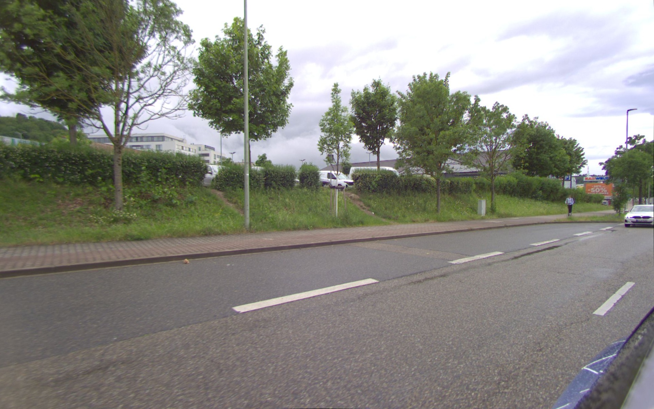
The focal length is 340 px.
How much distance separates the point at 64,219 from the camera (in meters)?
10.6

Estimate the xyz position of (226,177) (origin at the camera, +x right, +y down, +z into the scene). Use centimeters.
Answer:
(-461, -105, 1624)

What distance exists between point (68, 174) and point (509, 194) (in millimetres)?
39622

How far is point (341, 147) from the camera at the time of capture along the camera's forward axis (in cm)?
1690

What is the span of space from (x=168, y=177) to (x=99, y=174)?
254 centimetres

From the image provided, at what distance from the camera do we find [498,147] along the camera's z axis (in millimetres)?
31092

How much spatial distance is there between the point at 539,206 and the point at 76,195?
41934 mm

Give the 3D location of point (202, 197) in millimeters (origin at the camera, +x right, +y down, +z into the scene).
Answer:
(-5155, -112, 14489)

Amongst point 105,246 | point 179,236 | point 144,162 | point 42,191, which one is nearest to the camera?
point 105,246

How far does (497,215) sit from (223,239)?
22.6m

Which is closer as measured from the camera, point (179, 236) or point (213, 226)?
point (179, 236)

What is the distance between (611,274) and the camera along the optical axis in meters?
7.22

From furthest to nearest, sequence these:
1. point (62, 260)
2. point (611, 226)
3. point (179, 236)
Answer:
point (611, 226) > point (179, 236) > point (62, 260)

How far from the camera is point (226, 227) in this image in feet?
38.9

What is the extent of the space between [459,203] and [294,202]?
1649 cm

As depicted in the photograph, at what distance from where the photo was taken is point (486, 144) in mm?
27498

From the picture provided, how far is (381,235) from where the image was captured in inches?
487

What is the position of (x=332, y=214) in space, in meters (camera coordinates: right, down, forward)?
(0.46, 0.61, 15.84)

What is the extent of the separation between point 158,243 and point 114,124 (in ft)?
13.5

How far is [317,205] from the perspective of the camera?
18.1 meters

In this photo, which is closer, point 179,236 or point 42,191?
point 179,236

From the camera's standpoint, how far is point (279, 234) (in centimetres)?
1191

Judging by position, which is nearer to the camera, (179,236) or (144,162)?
(179,236)
